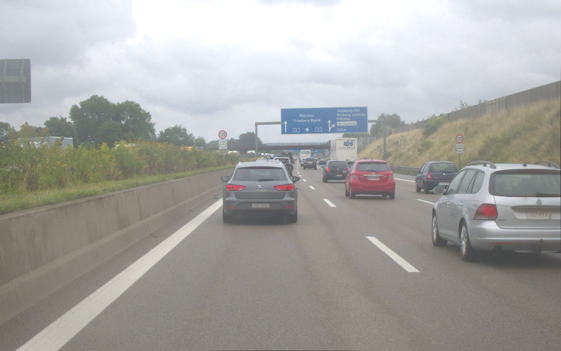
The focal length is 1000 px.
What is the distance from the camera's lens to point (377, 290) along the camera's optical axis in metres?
11.6

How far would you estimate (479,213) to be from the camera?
1399cm

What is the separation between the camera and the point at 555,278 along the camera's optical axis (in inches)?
505

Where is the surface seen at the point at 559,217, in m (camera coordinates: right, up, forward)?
(3.54, -0.57, 12.64)

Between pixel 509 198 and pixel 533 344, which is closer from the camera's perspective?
pixel 533 344

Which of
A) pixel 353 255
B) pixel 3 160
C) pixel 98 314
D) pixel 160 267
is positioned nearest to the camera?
pixel 98 314

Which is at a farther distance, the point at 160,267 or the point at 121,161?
the point at 121,161

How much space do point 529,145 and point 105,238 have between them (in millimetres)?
65483

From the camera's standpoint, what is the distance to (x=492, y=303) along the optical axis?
1069 centimetres

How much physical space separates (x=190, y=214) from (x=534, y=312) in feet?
54.5

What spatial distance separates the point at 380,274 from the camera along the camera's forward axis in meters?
13.1

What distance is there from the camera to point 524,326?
30.1ft

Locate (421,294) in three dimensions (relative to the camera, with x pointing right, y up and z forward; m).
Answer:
(1.61, -1.37, 11.24)

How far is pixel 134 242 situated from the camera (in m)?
16.6

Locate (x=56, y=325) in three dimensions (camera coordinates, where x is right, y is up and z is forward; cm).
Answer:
(-202, -139, 914)

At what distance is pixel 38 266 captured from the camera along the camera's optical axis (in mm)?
10345

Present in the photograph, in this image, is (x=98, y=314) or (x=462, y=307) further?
(x=462, y=307)

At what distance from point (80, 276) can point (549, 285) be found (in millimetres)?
5699

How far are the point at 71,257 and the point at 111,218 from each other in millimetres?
3006

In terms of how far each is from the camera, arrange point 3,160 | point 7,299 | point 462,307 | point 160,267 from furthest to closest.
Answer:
point 3,160 > point 160,267 > point 462,307 > point 7,299

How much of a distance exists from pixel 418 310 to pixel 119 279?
4.01 meters

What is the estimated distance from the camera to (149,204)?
19368 mm

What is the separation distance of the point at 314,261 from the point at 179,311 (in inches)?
197
